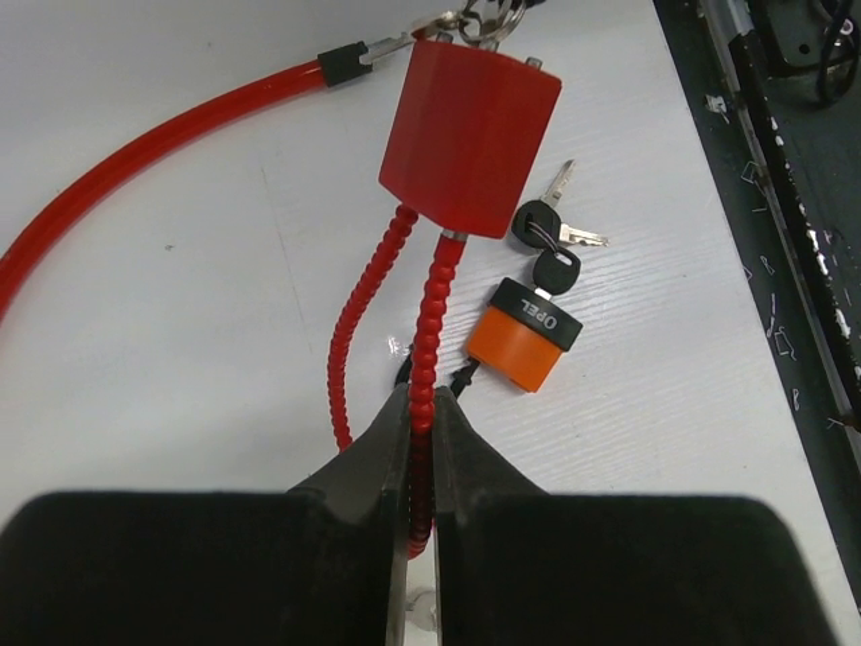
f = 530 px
> Looking at the red lock and the orange padlock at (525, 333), which would measure shorter in length if you took a ruler to it? Answer in JSON.
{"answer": "red lock"}
> Taking the orange padlock as the reference, is the red lock closer or farther from the camera's point of view? Answer in JSON.
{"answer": "closer"}
> For the orange padlock to reach the red lock, which vertical direction in the image does it need to move? Answer in JSON.
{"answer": "up"}
